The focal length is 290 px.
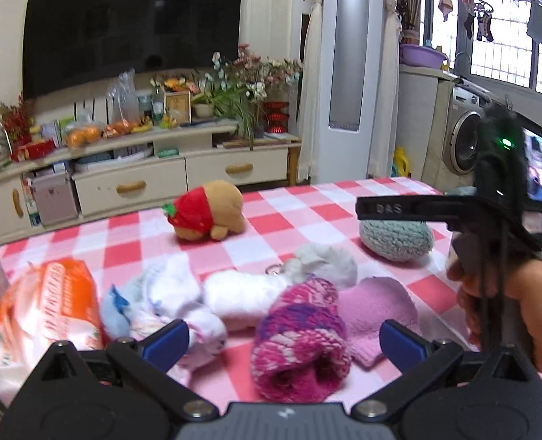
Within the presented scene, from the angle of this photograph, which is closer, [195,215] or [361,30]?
[195,215]

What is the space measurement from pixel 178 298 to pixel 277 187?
56.29 inches

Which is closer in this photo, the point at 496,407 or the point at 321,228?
the point at 496,407

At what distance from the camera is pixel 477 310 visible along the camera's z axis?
0.584 ft

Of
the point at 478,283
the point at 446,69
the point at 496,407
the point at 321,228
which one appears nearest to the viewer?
the point at 496,407

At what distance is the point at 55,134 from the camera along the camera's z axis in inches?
42.24

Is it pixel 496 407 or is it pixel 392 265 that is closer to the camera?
pixel 496 407

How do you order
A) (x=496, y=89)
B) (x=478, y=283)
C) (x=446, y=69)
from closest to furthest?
(x=478, y=283), (x=446, y=69), (x=496, y=89)

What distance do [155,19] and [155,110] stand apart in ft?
1.61

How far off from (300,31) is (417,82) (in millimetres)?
776

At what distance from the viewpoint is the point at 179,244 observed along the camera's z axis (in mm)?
369

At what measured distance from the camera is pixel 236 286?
0.23 m

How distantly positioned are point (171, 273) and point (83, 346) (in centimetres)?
8.6

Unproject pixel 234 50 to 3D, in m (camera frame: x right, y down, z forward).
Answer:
(-0.200, -0.899, 1.375)

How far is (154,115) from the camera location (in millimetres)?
1292

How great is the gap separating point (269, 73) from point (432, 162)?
111.6cm

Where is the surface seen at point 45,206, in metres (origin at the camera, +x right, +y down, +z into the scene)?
(-1.004, -0.095, 1.040)

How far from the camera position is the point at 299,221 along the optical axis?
0.43 metres

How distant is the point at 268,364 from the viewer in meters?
0.16

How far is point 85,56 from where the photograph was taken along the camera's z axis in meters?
1.06

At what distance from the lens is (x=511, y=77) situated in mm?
1598

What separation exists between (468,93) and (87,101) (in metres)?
2.16

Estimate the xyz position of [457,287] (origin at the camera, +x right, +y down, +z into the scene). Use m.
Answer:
(0.221, 0.075, 0.295)
